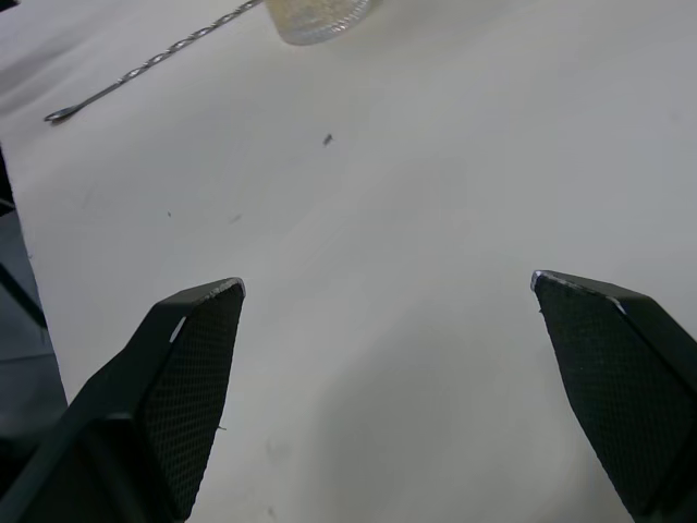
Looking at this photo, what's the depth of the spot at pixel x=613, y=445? 73 mm
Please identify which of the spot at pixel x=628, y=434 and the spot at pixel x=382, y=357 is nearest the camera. The spot at pixel x=628, y=434
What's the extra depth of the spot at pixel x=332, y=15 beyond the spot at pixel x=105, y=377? 214 mm
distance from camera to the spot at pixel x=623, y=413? 71 mm
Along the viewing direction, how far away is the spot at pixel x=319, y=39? 282 mm
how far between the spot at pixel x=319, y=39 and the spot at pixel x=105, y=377 275 mm
